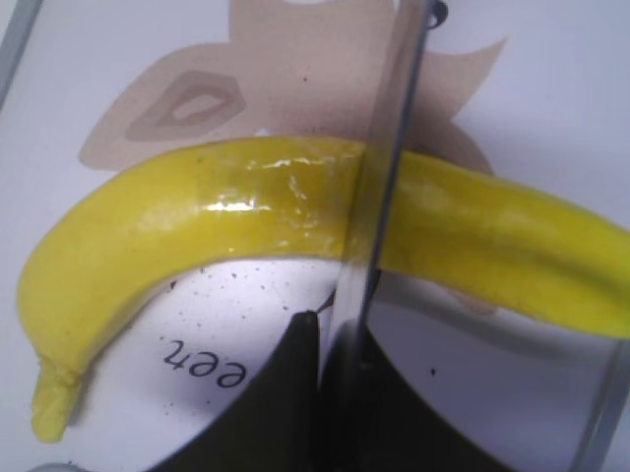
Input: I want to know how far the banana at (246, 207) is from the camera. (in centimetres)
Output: 11.6 centimetres
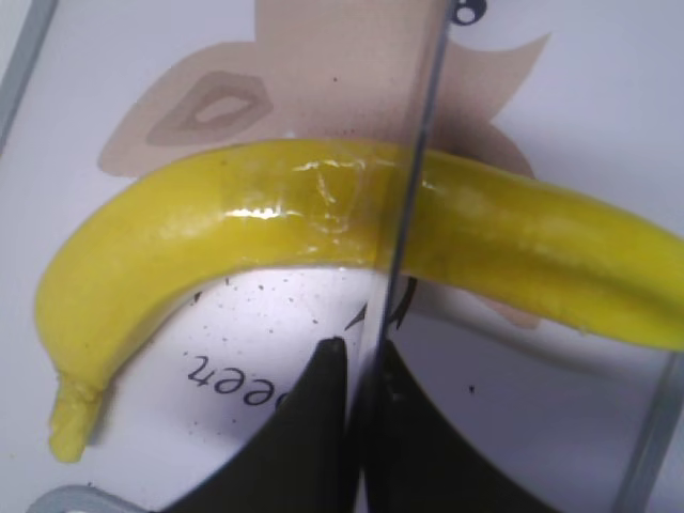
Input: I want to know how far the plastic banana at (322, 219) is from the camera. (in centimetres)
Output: 12.0 centimetres
